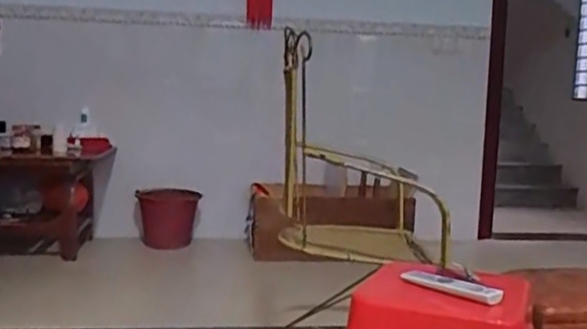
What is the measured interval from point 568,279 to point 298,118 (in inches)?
29.95

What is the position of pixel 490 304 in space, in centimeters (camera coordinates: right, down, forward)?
(32.3, 23.0, 105.6)

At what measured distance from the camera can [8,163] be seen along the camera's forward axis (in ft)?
8.690

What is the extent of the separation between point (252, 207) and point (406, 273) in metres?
1.805

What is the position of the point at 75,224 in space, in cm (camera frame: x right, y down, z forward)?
(-95.1, 26.1, 282.3)

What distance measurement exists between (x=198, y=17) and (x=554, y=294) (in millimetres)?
1976

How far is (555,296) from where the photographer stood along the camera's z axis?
58.51 inches

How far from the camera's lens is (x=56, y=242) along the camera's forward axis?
9.121 ft

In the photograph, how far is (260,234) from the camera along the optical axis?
112.53 inches

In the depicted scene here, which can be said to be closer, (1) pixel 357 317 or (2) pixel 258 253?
(1) pixel 357 317

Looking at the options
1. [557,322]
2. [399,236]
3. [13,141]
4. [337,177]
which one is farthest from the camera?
[337,177]

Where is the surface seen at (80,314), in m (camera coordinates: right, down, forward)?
(-0.821, 0.579, 2.504)

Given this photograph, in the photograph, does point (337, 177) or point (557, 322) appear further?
point (337, 177)

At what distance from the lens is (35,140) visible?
8.762 feet

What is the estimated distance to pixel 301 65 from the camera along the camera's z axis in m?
1.503

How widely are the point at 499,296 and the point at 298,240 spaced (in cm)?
57.1

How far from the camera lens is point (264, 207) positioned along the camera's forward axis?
2.873 meters

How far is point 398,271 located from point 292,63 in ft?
1.956

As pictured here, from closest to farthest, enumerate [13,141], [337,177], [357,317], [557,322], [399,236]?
[357,317] → [557,322] → [399,236] → [13,141] → [337,177]

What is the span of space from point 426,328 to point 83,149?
2165 mm

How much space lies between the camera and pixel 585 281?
1.527 meters

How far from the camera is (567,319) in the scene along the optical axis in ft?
4.788

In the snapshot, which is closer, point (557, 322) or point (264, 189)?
point (557, 322)
